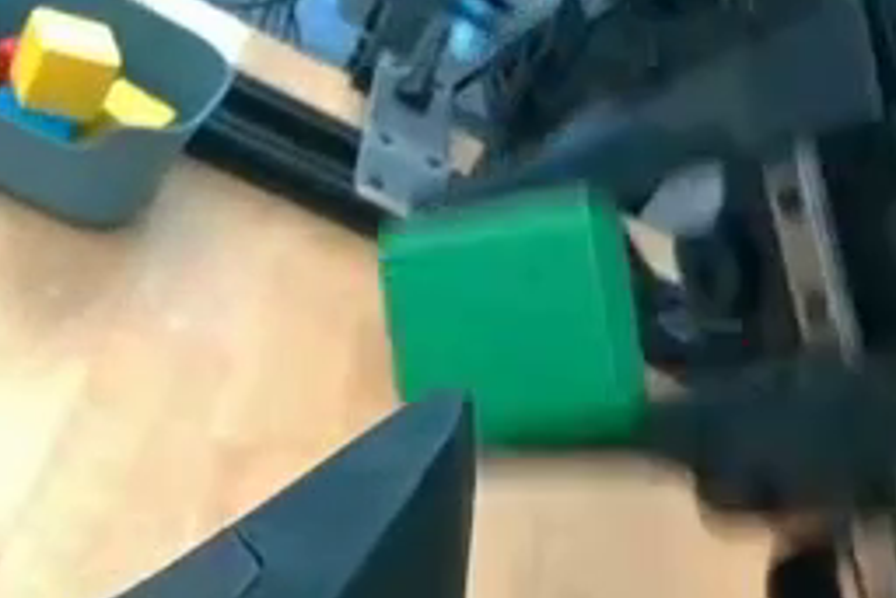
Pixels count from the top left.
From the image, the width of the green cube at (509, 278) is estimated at 0.034 m.
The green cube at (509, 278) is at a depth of 0.154 m.
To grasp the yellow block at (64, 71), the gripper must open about 0.038 m.
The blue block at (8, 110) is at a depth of 0.443 m.
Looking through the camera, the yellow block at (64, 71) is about 0.442 m away.
